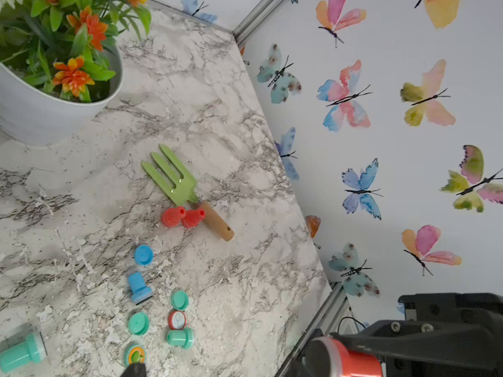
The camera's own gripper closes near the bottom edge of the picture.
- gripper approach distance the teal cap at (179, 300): 24.6cm
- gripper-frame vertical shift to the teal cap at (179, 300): down 19.5cm
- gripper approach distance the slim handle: 35.4cm
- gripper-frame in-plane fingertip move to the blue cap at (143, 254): left 9.7cm / down 12.7cm
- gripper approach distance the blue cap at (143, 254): 25.6cm
